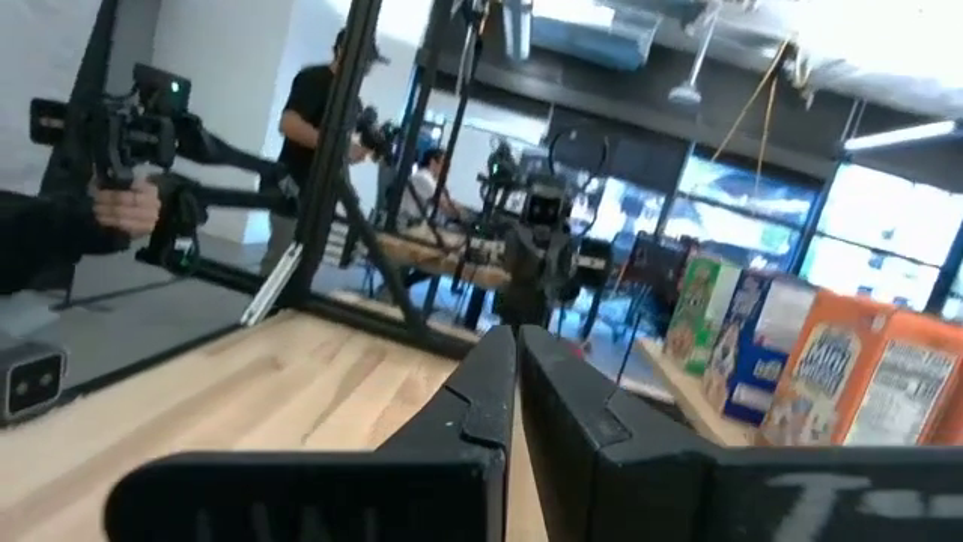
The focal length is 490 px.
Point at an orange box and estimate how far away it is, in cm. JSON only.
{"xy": [867, 383], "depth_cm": 26.2}
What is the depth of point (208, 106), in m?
3.718
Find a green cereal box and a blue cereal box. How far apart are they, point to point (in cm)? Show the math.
Green cereal box: at (710, 279), depth ≈ 50.4 cm
Blue cereal box: at (763, 321), depth ≈ 38.2 cm
Gap across the image ≈ 3.5 cm
Depth gap = 50.4 − 38.2 = 12.2 cm
Straight-line distance = √(gap across the image² + depth gap²) = √(3.5² + 12.2²) = 12.7 cm
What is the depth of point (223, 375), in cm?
53.2
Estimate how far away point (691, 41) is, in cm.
424.4
